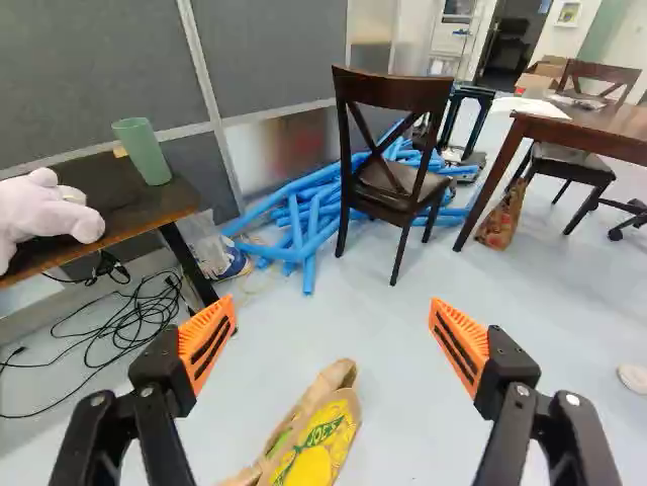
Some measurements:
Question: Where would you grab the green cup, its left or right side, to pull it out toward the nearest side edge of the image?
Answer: left

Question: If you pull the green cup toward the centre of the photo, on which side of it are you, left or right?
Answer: right

